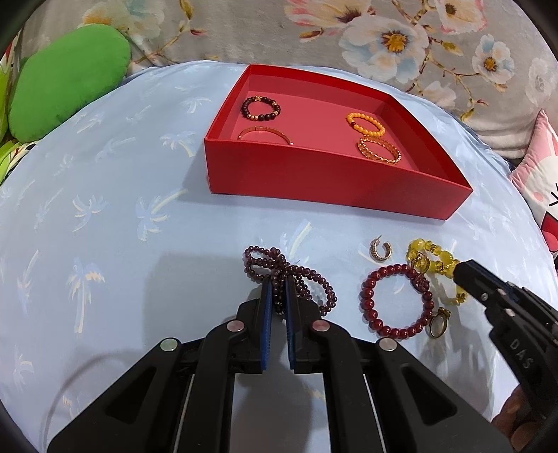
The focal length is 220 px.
> What distance is the red box seen at (330, 178) from the camera at, in m? Answer in JSON.
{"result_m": 0.146}
> So how far is the red box seen at (330, 178) from the spot at pixel (268, 125), in m? Answer in JSON.
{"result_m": 0.129}
> For the log: distance between the blue cloth seen at (100, 210) and the spot at pixel (431, 101), in m? Answer in JSON.
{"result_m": 0.745}
> Measure the straight-line distance from the spot at pixel (373, 318) to the spot at pixel (169, 332). Report lengths in m. Answer in JSON.
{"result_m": 0.124}
> Can you tell if the blue cloth seen at (100, 210) is more than 0.3 metres away from the camera? Answer in JSON.
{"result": false}
